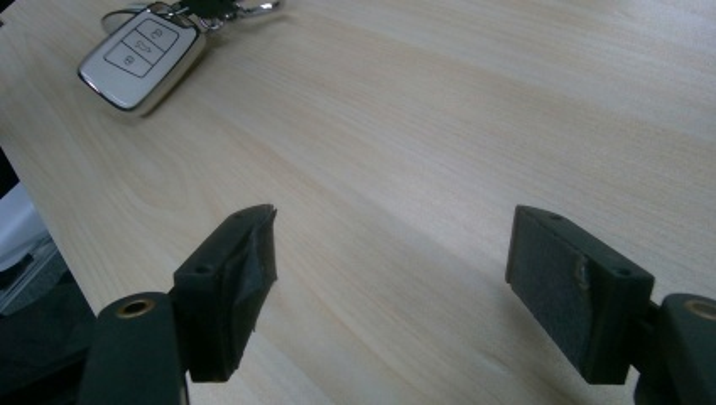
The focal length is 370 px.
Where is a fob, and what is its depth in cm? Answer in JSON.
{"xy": [135, 66], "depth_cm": 21.3}
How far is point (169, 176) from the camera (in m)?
0.199
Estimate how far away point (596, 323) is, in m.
0.068
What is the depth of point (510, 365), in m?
0.114
